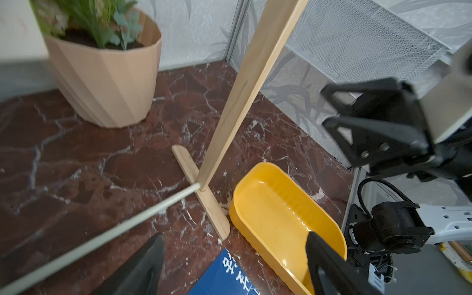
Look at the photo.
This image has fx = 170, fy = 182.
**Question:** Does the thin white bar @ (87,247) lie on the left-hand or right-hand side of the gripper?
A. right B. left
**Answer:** B

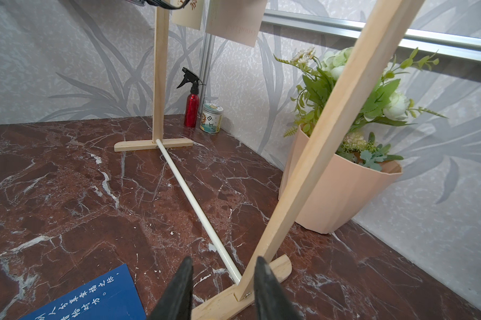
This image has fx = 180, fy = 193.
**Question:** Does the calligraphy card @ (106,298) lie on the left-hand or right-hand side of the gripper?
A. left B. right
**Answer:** A

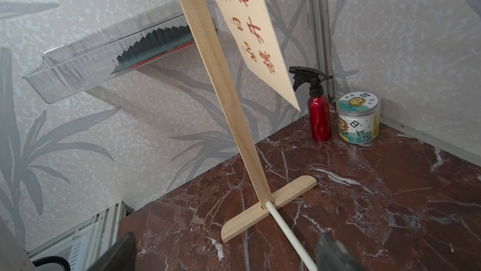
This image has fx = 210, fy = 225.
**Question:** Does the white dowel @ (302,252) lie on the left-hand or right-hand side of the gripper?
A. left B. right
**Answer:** B

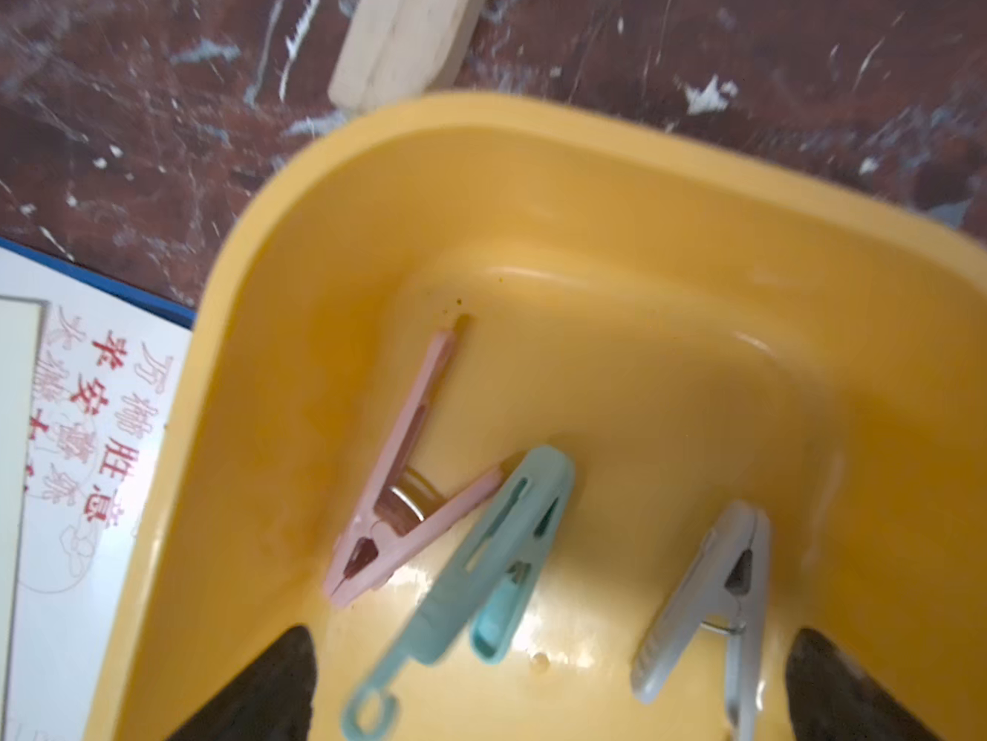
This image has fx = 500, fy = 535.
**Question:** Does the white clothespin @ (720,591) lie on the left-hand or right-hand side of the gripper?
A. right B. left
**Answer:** A

